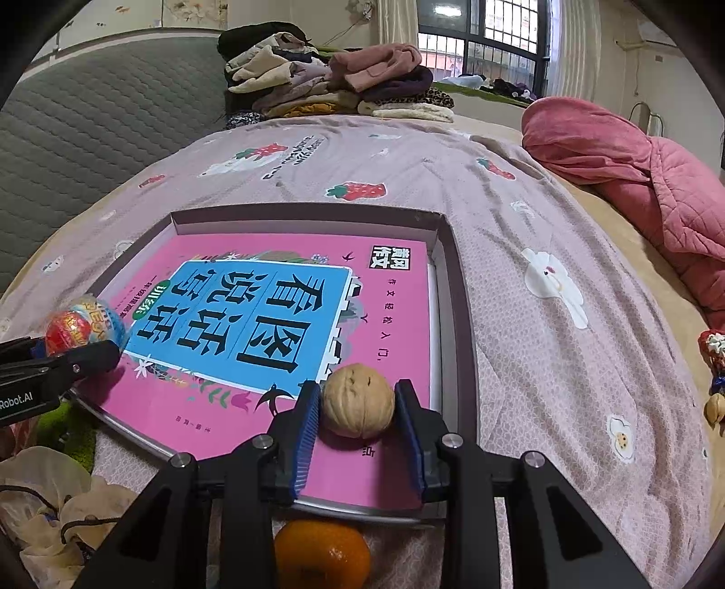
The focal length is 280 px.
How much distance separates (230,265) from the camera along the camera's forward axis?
21.9cm

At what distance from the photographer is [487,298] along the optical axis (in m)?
0.191

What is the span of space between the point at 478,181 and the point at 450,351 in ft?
1.079

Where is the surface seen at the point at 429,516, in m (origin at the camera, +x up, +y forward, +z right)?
(-0.072, 0.079, 0.025)

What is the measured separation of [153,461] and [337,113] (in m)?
1.232

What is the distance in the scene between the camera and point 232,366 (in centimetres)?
14.8

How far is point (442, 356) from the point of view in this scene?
151 mm

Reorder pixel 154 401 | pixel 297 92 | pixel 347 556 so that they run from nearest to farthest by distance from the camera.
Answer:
pixel 347 556 < pixel 154 401 < pixel 297 92

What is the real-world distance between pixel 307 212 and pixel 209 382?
0.175 m

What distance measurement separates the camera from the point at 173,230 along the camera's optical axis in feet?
0.873

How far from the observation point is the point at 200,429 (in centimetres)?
11.9

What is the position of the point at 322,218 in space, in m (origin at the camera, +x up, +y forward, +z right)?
(0.091, 0.246, -0.034)

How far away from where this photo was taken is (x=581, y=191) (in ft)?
1.394

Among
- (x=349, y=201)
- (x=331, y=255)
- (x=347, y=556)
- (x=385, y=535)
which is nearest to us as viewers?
(x=347, y=556)

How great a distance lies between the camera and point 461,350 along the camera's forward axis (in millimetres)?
135

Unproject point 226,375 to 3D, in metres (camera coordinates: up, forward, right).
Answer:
(-0.033, 0.144, -0.076)

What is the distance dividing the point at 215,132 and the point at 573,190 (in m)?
1.307

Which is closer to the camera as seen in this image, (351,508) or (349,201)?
(351,508)

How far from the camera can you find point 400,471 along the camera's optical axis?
0.108 meters

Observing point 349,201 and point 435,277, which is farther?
point 349,201

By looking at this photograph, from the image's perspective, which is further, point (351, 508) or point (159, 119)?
point (159, 119)

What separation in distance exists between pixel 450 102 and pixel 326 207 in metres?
1.086

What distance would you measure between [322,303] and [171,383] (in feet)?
0.369
